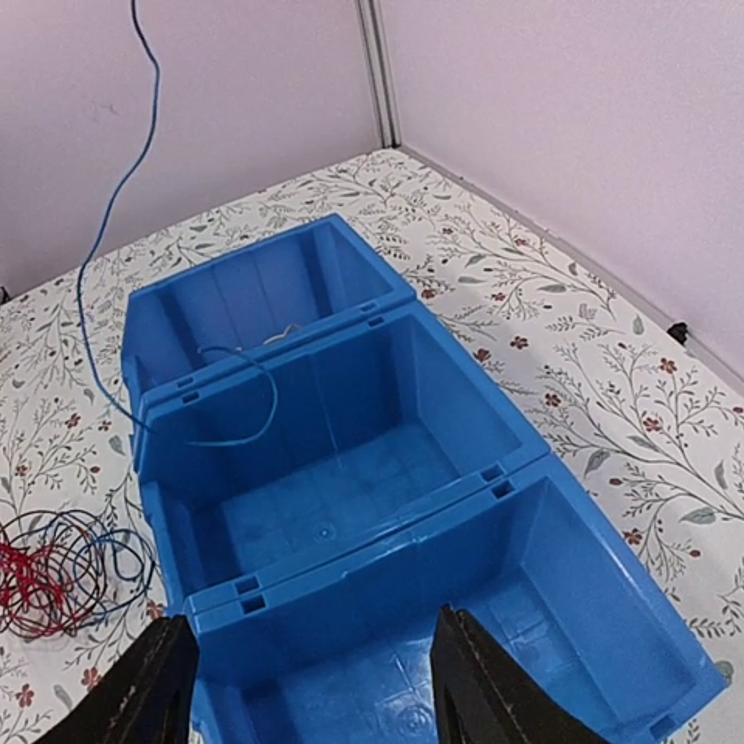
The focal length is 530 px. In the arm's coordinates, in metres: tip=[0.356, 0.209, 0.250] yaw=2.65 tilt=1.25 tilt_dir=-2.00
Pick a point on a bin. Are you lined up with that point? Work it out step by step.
Bin: at (316, 566)
Where the gripper would land if lowered straight down: (385, 742)
Gap right in the picture ≈ -0.020 m
Gap up in the picture ≈ 0.078 m
Picture right, in the arm's axes = (cos(yaw), sin(yaw)) = (cos(2.65), sin(2.65)) = (-0.882, 0.472)
Picture up, in the arm's axes = (-sin(yaw), cos(yaw)) = (-0.472, -0.882)
Move = gap right * picture right + gap up * picture up = -0.020 * (-0.882, 0.472) + 0.078 * (-0.472, -0.882) = (-0.019, -0.078) m
Goal = tip + move = (0.356, 0.209) + (-0.019, -0.078) = (0.337, 0.131) m
Distance to move = sqrt((-0.019)^2 + (-0.078)^2) = 0.080 m
Lined up (within 0.02 m)? 0.080 >= 0.02, so no
